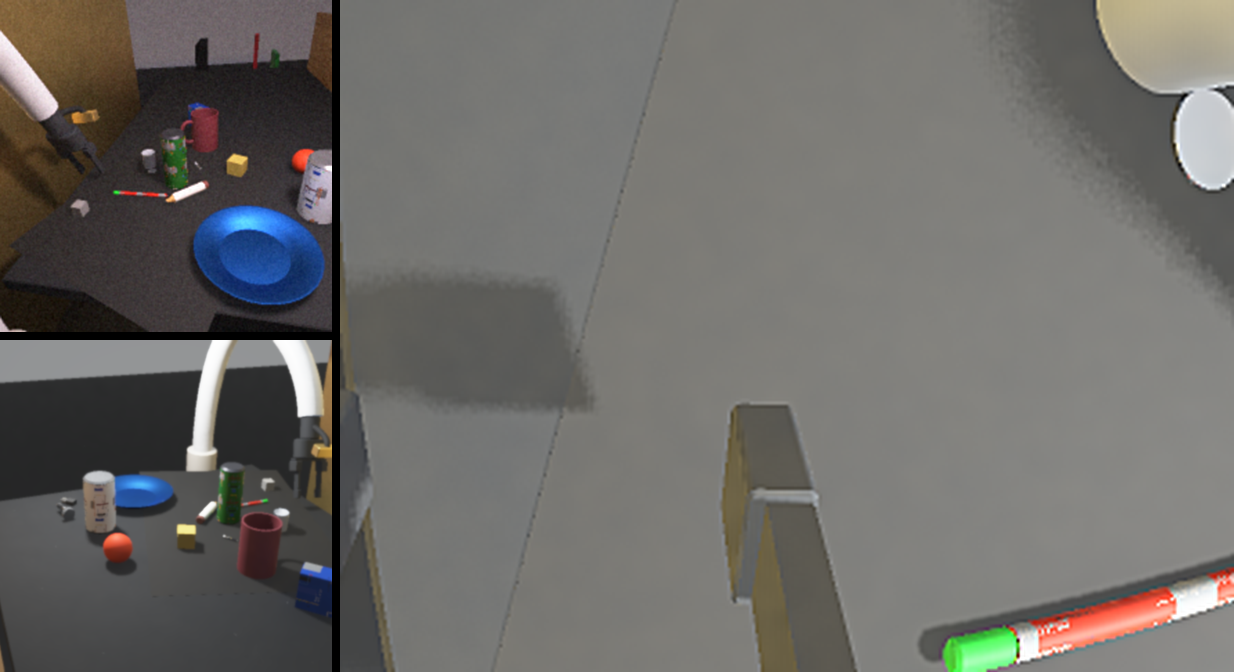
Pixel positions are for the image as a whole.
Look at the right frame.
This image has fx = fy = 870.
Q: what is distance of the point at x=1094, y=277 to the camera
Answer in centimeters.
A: 16.7 centimeters
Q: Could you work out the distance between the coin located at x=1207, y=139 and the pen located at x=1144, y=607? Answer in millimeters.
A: 100 millimeters
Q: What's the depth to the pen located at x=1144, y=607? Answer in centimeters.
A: 17.5 centimeters
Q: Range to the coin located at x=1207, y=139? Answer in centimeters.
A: 17.0 centimeters
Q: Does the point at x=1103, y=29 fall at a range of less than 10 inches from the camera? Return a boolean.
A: true
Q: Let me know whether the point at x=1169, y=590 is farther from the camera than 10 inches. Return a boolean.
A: false
